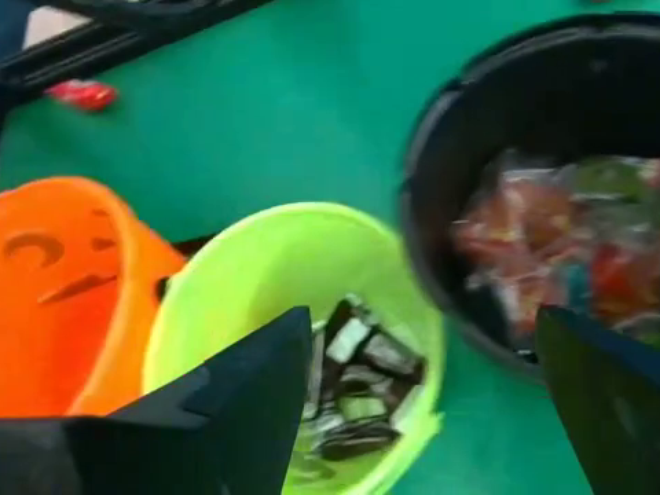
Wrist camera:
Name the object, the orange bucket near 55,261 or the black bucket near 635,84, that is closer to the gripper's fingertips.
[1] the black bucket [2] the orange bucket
[1] the black bucket
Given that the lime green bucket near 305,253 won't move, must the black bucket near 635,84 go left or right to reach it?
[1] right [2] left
[2] left
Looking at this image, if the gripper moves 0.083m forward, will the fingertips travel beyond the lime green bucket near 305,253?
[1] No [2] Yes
[1] No
